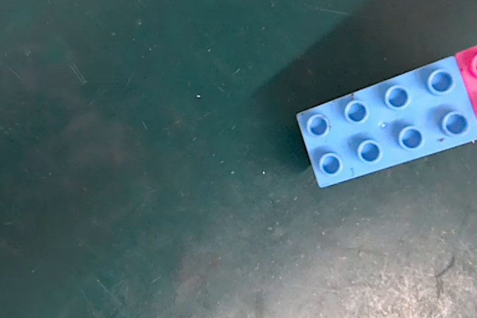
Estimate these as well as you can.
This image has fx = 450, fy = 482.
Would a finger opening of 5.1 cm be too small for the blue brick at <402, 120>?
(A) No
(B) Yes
A
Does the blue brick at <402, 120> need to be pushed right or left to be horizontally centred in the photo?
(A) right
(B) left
B
